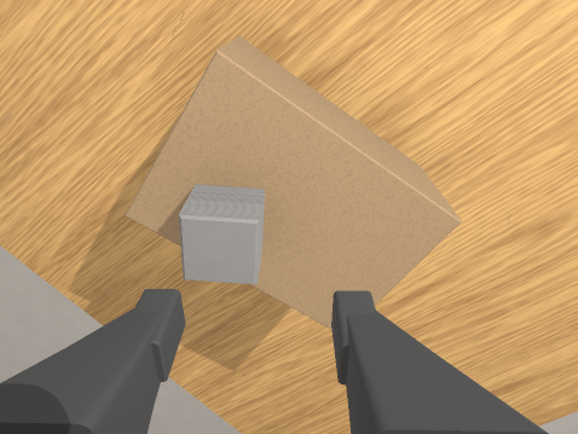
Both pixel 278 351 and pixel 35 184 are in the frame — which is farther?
pixel 278 351

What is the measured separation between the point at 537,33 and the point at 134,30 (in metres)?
0.222

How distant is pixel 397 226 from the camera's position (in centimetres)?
19.4

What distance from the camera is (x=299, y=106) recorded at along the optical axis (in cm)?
16.9

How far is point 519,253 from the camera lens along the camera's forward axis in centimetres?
28.8

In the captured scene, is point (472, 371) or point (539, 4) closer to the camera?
point (539, 4)

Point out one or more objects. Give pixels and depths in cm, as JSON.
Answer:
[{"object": "cube", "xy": [223, 233], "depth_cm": 16.0}, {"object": "box", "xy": [305, 181], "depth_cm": 18.4}]

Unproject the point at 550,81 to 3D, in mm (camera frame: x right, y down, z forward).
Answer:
(150, -78, 233)

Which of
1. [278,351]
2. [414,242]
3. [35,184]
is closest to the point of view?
[414,242]

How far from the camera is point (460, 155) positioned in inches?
10.01

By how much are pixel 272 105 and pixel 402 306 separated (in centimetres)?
20.8

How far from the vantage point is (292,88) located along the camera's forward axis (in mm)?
192

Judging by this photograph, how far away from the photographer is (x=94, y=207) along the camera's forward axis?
0.276 m

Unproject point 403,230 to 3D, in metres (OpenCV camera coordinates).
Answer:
(0.055, 0.006, 0.195)

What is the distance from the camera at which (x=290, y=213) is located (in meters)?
0.191

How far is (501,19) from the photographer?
21.8 cm

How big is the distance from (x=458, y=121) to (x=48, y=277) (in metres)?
0.311

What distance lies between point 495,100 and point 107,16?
22.7cm
